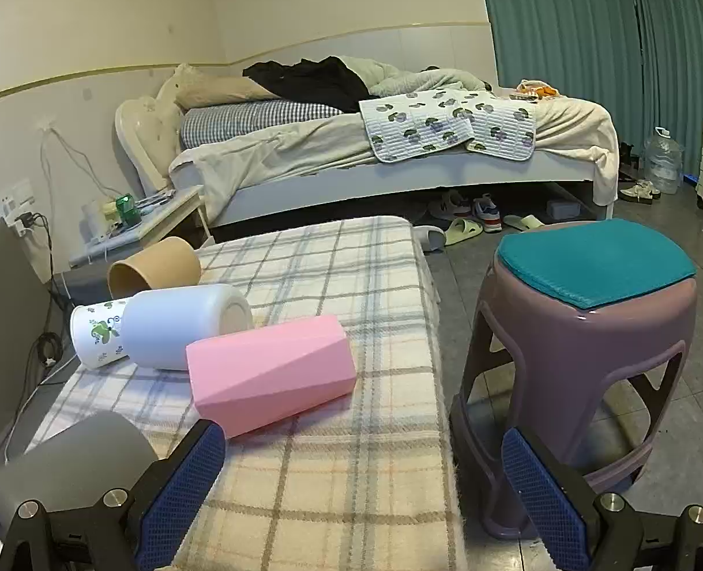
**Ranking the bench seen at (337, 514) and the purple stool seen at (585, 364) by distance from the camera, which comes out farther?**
purple stool

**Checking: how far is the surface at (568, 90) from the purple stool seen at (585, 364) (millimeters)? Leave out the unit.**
3053

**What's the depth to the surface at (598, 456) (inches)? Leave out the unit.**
22.2

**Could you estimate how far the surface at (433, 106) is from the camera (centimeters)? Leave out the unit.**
124.6

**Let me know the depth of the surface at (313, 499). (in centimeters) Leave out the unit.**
16.6

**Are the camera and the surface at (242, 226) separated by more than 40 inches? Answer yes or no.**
yes

